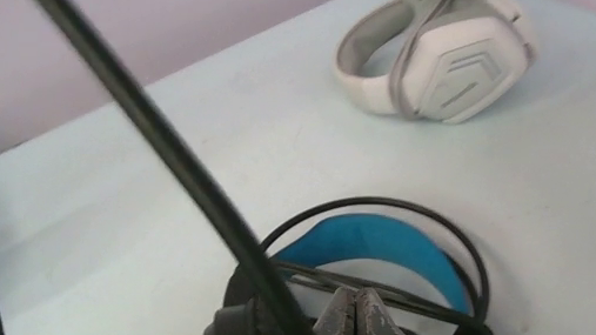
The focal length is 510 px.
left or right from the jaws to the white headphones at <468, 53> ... right
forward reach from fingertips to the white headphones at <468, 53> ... 0.32 metres
